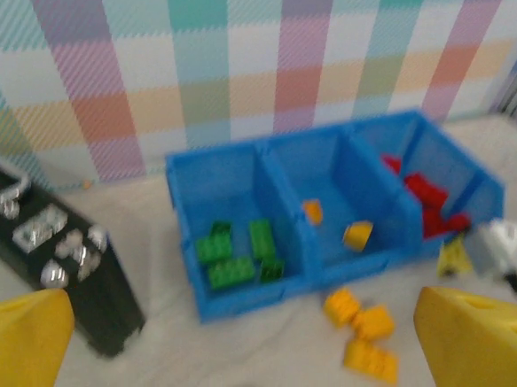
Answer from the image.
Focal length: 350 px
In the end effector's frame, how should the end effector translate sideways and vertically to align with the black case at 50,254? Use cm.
Left: 16.1 cm, then down: 11.6 cm
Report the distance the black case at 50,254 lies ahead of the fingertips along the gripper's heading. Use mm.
166 mm
